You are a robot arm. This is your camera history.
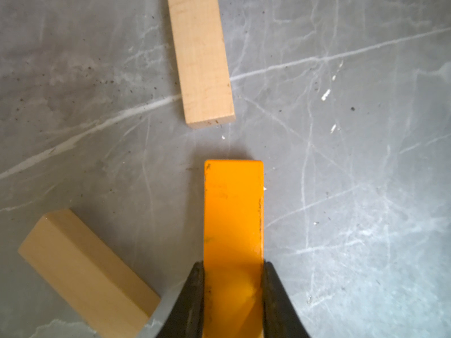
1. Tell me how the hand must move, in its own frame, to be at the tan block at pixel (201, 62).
Left 0.013 metres, up 0.088 metres and forward 0.042 metres
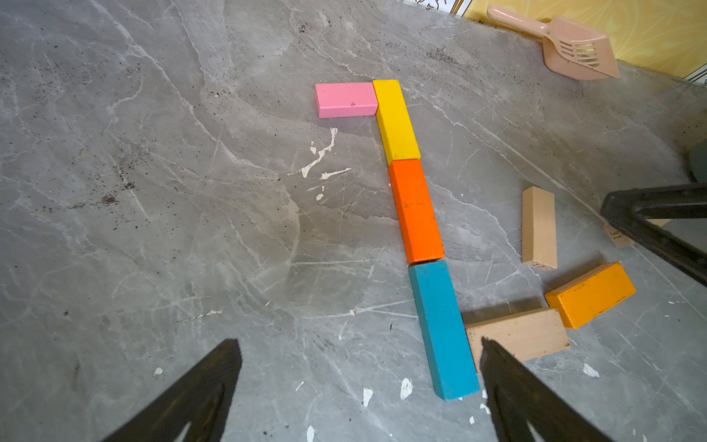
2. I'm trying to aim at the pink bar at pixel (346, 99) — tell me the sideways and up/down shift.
Left 0.009 metres and up 0.073 metres
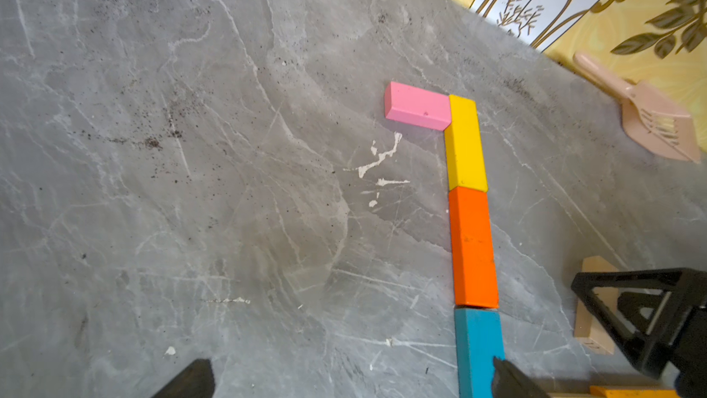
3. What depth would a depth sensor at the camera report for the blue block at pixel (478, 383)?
0.190 metres
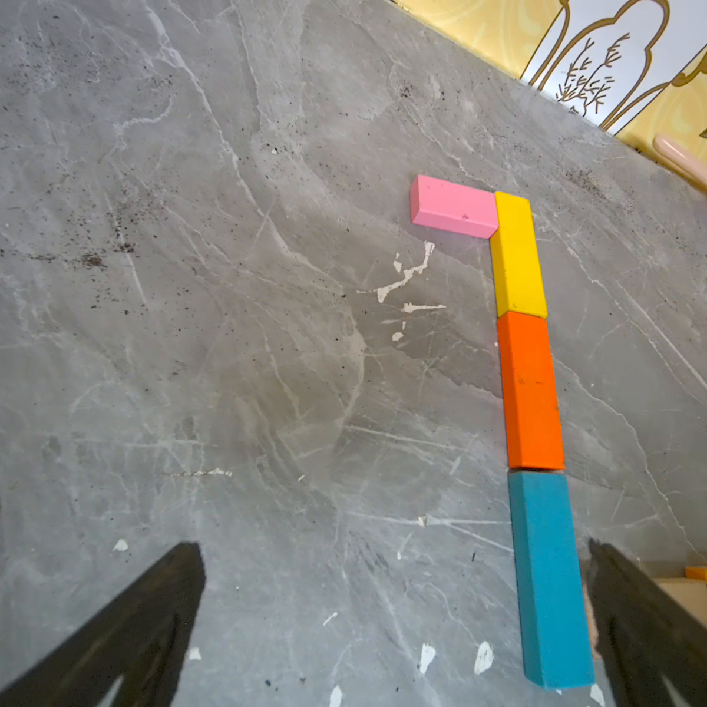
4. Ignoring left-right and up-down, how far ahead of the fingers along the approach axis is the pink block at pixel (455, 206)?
0.215 metres
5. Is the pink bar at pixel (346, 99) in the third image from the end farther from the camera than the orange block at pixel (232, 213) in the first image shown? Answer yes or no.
Yes
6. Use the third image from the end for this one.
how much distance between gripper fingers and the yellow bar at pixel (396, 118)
0.212 metres
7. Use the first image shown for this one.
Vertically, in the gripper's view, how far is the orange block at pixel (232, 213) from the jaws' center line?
Up 0.030 metres
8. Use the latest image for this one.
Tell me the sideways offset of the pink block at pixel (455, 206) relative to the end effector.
Right 0.046 metres
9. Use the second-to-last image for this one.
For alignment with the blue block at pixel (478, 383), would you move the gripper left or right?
Right
